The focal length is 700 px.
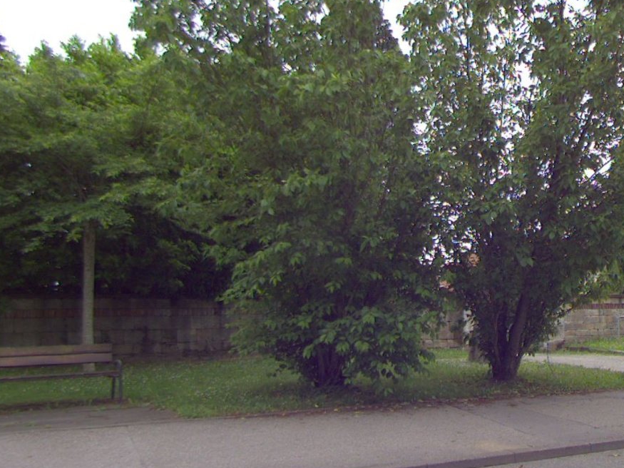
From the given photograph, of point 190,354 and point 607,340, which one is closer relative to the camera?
point 190,354

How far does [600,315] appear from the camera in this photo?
20874mm

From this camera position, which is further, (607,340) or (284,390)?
(607,340)

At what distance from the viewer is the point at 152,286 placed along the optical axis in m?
16.1

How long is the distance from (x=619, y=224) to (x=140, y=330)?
34.1 feet

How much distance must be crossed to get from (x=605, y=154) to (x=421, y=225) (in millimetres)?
3054

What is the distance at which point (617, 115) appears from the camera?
28.7ft

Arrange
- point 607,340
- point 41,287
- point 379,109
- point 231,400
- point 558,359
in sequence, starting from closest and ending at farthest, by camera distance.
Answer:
1. point 379,109
2. point 231,400
3. point 558,359
4. point 41,287
5. point 607,340

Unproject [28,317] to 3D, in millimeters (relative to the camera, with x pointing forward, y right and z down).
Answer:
(14867, -5325, 1591)

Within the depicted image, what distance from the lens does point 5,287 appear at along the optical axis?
15477mm

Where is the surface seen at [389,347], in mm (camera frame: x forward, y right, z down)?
(9716, 1081, 1521)

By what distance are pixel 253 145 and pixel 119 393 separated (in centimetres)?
402

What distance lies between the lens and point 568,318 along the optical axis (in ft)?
66.8

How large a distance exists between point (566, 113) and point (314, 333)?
13.7 feet

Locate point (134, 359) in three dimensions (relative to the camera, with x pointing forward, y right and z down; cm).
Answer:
(1454, -336, 237)

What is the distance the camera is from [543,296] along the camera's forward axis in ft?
35.0

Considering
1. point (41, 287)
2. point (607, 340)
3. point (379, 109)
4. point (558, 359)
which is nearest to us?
point (379, 109)

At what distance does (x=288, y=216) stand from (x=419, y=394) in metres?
3.06

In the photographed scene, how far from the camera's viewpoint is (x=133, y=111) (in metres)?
12.7

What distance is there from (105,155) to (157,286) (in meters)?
4.27

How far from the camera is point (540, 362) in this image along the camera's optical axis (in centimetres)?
1332

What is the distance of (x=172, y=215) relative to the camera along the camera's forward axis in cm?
1240
